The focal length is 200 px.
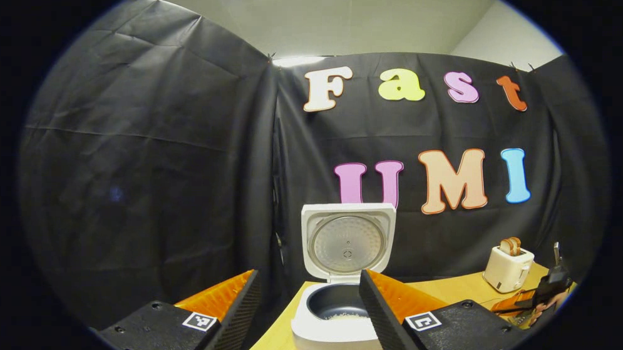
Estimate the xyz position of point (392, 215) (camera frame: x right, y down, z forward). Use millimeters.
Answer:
(187, 104, 424)

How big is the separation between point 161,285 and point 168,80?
2.153ft

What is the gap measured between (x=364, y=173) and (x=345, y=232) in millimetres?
448

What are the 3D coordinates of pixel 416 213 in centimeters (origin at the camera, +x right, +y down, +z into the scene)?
(43.2, 17.7, 73.3)

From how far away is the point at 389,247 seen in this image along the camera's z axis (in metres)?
0.44

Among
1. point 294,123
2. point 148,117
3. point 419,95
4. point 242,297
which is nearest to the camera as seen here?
point 242,297

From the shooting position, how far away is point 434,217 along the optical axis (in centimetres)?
69.8

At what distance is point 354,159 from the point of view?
2.871ft

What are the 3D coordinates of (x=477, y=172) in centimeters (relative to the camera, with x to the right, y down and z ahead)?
(70.8, -2.0, 63.9)

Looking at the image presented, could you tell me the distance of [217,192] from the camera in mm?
628

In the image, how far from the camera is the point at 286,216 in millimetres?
938

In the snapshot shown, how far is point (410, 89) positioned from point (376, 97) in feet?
0.58

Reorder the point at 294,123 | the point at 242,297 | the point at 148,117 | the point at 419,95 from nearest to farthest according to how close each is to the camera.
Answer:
1. the point at 242,297
2. the point at 148,117
3. the point at 419,95
4. the point at 294,123

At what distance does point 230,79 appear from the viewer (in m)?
0.69

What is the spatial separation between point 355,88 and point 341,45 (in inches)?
20.98

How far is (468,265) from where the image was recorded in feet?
1.97

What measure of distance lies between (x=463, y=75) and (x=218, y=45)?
1.16 metres

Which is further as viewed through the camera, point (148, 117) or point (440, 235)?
point (440, 235)

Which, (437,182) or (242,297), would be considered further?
(437,182)

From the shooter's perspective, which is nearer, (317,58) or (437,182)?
(437,182)

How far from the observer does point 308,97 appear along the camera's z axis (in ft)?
3.31

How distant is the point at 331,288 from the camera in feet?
1.35

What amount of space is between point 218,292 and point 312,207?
0.37m
